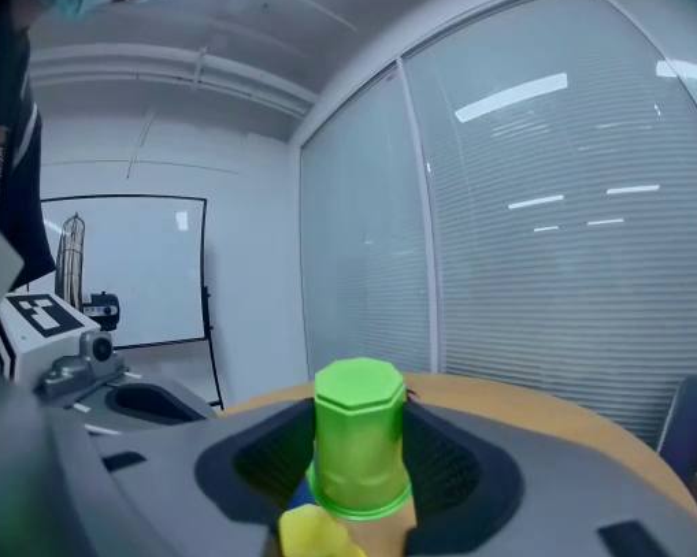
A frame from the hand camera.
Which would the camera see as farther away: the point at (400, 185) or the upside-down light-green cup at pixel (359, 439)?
point at (400, 185)

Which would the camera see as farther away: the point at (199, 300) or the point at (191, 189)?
point at (191, 189)

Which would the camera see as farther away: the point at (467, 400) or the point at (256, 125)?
point at (256, 125)

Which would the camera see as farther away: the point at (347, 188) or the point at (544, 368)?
point at (347, 188)

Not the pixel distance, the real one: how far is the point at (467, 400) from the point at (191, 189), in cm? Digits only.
209.4

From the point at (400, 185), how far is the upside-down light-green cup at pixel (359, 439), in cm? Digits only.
97.5

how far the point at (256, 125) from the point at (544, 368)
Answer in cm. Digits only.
263.6

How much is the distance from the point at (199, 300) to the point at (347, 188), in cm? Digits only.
111.3

